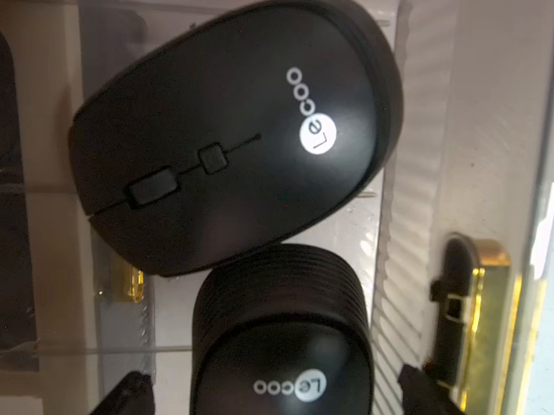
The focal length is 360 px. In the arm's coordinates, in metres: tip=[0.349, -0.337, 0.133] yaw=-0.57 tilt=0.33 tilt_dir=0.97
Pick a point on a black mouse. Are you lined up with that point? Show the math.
Black mouse: pixel (283, 406)
Spot straight below the gripper: (272, 377)
Error right in the image ≈ 0.002 m
Error up in the image ≈ -0.009 m
Image right, in the arm's axes = (cos(yaw), sin(yaw)) = (cos(-0.57), sin(-0.57)) = (0.842, -0.540)
Image up, in the arm's axes = (-sin(yaw), cos(yaw)) = (0.540, 0.842)
Move = error right × image right + error up × image up = 0.002 × (0.842, -0.540) + (-0.009) × (0.540, 0.842) = (-0.003, -0.009) m
Target = tip + move = (0.349, -0.337) + (-0.003, -0.009) = (0.346, -0.346) m
Length of the move = √((-0.003)² + (-0.009)²) = 0.009 m
Lined up (within 0.02 m)? 0.009 < 0.02, so yes
